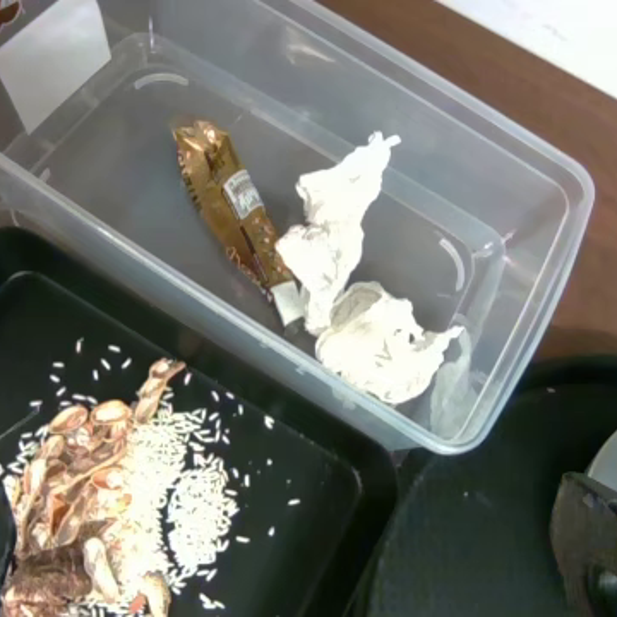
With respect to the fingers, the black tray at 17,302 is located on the left.
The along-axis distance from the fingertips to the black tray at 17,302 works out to 23.1 cm.
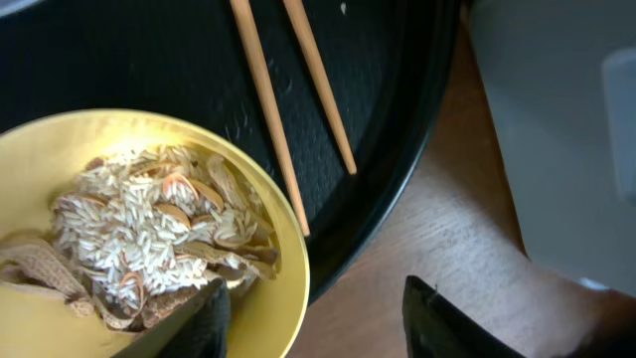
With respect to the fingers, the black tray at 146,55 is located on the left.
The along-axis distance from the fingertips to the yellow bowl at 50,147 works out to 3.5 cm.
